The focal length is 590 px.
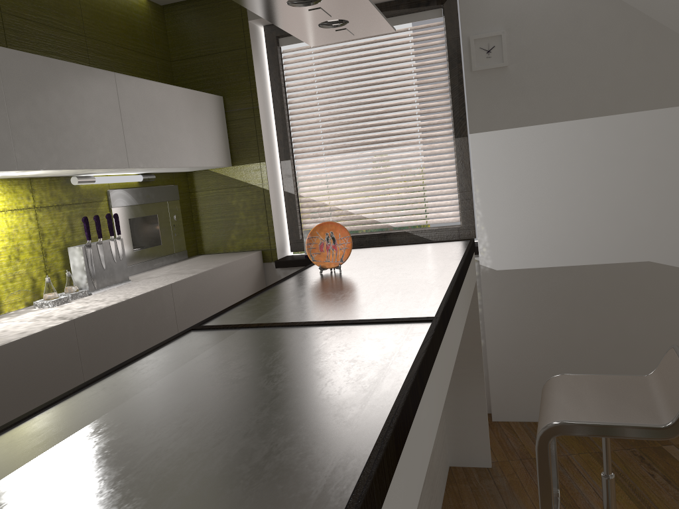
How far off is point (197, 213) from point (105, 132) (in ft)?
4.29

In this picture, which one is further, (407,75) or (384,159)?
(407,75)

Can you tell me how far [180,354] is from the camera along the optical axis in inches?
51.9

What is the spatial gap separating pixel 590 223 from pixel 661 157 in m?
0.46

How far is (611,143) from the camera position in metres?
3.01

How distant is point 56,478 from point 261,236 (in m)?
2.99

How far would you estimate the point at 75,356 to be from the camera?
6.92 ft

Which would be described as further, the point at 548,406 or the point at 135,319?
the point at 135,319

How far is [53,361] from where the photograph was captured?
6.60 ft

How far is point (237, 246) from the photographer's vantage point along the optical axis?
379 centimetres

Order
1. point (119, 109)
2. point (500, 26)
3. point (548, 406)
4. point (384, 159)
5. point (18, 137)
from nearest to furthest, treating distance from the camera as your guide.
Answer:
1. point (548, 406)
2. point (18, 137)
3. point (119, 109)
4. point (500, 26)
5. point (384, 159)

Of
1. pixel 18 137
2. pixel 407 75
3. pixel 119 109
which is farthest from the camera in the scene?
pixel 407 75

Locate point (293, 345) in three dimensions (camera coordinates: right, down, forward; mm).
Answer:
(-101, 199, 1286)

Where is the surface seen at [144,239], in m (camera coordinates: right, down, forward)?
(-1.10, -0.08, 3.31)

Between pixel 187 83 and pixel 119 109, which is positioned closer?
pixel 119 109

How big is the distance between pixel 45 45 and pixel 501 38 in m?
2.23

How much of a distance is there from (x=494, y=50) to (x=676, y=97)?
92 centimetres

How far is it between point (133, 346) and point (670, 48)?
2865 mm

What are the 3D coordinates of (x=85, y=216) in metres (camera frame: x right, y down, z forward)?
(-1.15, -0.17, 2.66)

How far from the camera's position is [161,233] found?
3.47 metres

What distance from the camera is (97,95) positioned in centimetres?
252

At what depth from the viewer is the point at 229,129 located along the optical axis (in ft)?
12.1

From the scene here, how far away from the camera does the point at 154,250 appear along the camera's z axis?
3387mm
